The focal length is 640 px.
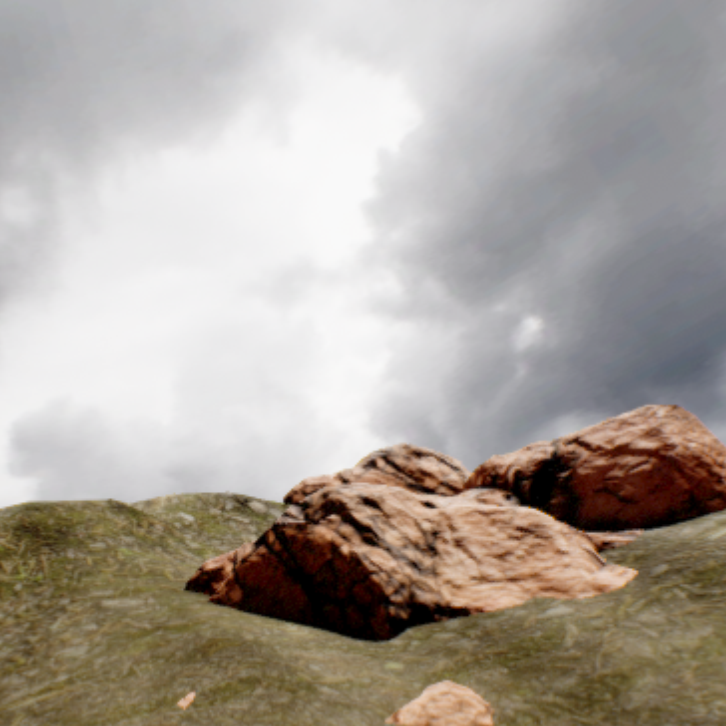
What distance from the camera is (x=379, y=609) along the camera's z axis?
76.7 feet

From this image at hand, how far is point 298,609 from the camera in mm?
24956

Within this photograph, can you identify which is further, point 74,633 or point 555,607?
point 74,633

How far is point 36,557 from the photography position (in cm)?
3406

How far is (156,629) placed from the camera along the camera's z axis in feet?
76.5

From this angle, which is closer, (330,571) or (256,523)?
(330,571)

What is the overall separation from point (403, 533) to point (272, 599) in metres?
6.39

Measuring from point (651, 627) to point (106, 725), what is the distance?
51.2 ft

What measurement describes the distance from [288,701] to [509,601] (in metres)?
9.82

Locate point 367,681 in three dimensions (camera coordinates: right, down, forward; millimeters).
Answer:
(73, 9634, 18459)

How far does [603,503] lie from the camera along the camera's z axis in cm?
2969

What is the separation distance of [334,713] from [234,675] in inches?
152

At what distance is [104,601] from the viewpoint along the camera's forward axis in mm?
28082

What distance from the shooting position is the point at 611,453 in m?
31.6

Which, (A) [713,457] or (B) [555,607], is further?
(A) [713,457]

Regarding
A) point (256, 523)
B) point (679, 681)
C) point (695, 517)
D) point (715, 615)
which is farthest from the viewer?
point (256, 523)

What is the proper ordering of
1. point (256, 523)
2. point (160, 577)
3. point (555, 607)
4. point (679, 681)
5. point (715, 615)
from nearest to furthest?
point (679, 681) < point (715, 615) < point (555, 607) < point (160, 577) < point (256, 523)

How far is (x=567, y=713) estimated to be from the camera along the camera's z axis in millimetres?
15598

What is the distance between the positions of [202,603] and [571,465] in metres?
18.7

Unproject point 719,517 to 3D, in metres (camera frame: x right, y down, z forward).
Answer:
(13.36, 6.25, 26.62)

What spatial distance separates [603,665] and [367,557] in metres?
10.3

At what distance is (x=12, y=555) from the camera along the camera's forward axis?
3443 centimetres

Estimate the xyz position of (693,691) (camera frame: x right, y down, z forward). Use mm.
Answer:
(7414, 7679, 15357)
